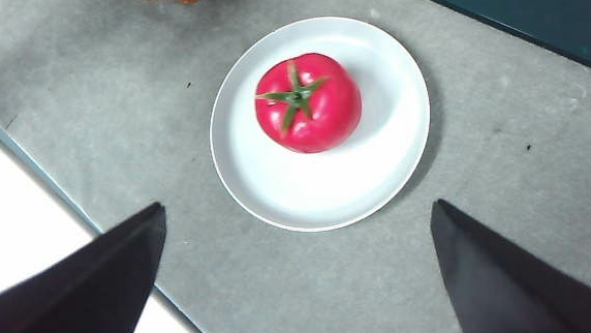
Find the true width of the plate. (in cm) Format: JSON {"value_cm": 19}
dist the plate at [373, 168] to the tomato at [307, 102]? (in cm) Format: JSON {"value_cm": 8}
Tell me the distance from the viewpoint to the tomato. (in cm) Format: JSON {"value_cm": 35}
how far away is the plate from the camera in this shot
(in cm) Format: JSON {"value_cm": 37}
